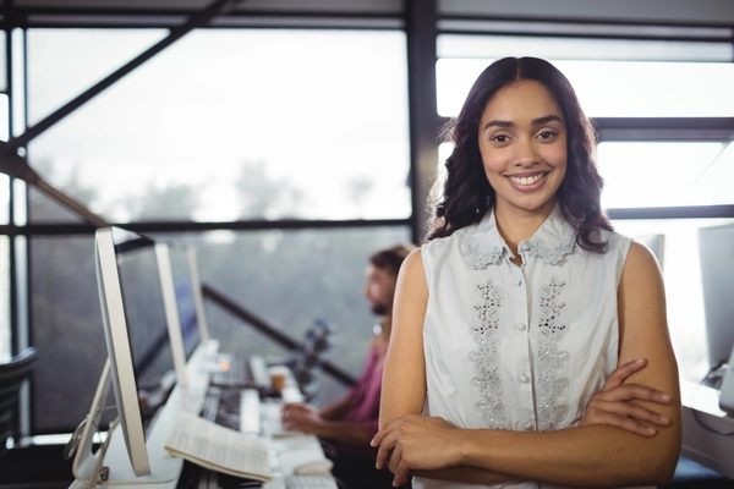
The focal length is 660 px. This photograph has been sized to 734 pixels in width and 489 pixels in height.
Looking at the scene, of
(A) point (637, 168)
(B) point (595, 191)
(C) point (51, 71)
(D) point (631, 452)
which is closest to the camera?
(D) point (631, 452)

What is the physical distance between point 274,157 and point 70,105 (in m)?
1.25

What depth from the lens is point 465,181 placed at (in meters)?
1.50

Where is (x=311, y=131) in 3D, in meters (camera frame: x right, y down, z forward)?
(-0.37, -0.75, 4.40)

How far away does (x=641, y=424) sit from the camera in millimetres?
1184

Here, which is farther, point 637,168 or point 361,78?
point 361,78

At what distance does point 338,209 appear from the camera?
4316 mm

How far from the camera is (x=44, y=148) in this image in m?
4.02

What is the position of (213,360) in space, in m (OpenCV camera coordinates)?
(-0.84, 0.63, 3.62)

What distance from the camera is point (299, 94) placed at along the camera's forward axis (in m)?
4.38

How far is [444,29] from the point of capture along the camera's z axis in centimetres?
393

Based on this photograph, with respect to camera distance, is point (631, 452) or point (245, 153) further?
point (245, 153)

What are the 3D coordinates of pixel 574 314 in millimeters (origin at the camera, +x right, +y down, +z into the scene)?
(405, 137, 1296)

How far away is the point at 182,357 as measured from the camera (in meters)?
2.51

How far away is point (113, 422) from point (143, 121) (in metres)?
2.89

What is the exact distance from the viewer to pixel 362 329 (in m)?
4.59

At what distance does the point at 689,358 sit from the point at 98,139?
3.55 meters

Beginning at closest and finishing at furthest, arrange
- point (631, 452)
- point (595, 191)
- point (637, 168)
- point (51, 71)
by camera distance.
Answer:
point (631, 452), point (595, 191), point (637, 168), point (51, 71)

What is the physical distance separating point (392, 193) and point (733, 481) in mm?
2750

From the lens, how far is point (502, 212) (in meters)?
1.43

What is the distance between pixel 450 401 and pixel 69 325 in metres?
3.38

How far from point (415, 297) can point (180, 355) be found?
1406 millimetres

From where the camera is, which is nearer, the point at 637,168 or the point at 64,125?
the point at 637,168
